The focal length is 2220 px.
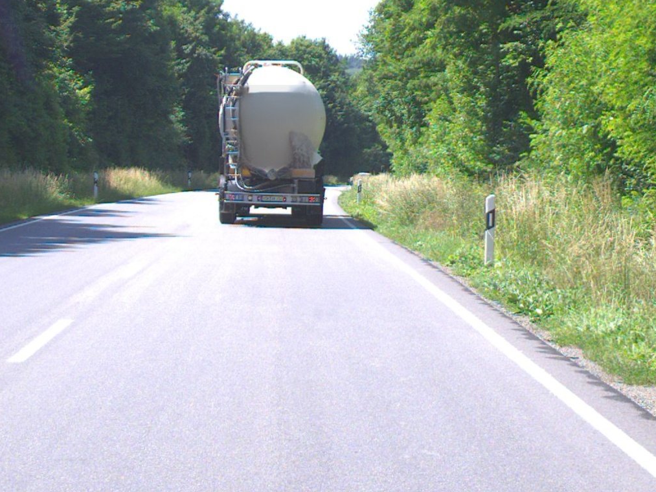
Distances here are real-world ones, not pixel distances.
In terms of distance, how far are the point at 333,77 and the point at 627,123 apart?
1368 centimetres

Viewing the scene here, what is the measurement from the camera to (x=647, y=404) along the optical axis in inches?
556

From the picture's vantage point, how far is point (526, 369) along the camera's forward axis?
16.1 metres

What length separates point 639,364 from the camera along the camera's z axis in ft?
54.7

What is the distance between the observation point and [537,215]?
35234mm

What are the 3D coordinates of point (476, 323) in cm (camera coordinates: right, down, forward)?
(137, 71, 2052)

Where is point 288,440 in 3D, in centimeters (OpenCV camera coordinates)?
(-22, 105, 1215)

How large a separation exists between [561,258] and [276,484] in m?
19.2

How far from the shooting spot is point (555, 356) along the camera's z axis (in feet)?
57.0

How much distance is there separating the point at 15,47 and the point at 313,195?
29.8 meters

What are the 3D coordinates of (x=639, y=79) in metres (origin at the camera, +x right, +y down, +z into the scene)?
(5.19, -2.76, 36.93)

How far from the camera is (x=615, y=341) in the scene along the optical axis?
18.3 meters

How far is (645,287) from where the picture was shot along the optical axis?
21882 millimetres

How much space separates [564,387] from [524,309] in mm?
8093

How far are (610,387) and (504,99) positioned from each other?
174 ft

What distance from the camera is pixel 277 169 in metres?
51.5

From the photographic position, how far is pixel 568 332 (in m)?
20.1
